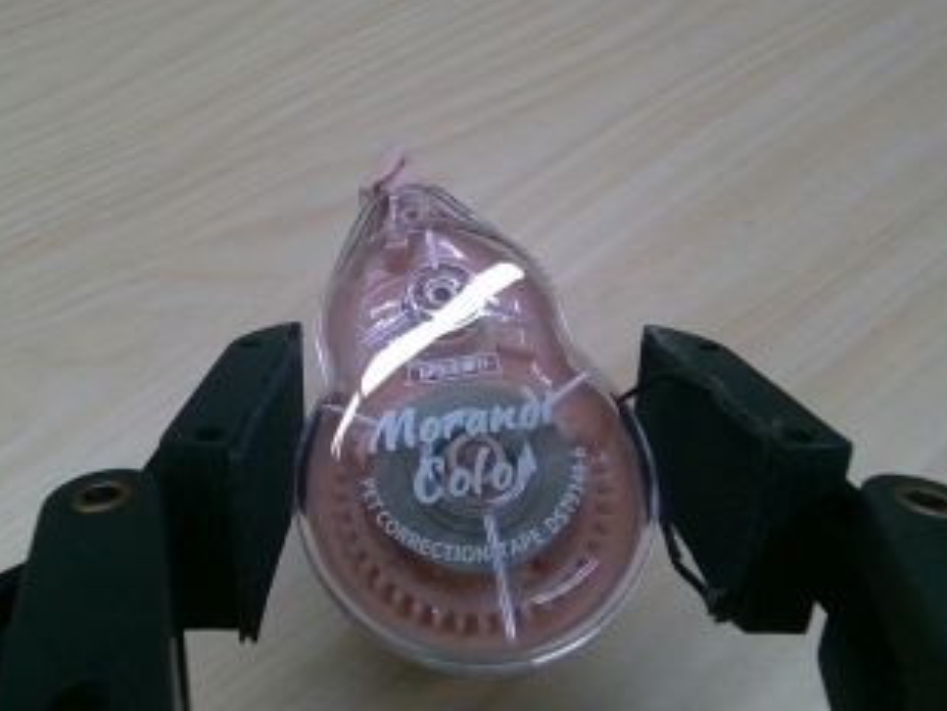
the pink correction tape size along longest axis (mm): 64
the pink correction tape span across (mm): 42
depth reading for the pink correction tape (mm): 76
